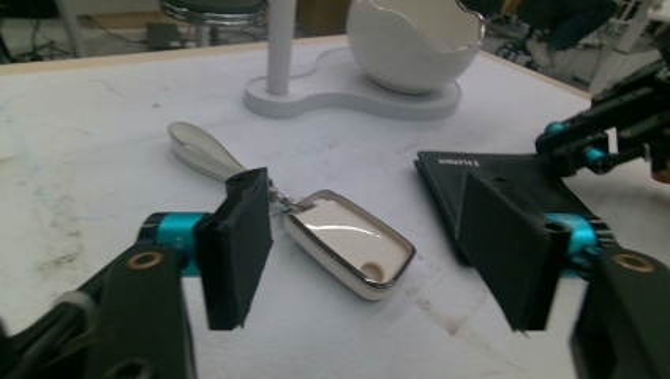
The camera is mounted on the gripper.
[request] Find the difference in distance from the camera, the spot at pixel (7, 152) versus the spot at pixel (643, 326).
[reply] 16.0 centimetres
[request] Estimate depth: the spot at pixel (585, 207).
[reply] 24.3 centimetres
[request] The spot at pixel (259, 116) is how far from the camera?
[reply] 29.8 centimetres
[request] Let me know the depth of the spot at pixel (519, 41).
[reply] 300.7 centimetres
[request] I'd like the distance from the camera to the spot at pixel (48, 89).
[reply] 27.6 centimetres
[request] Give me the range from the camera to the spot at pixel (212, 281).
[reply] 7.8 centimetres
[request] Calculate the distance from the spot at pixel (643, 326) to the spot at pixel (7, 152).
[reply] 30.3 centimetres
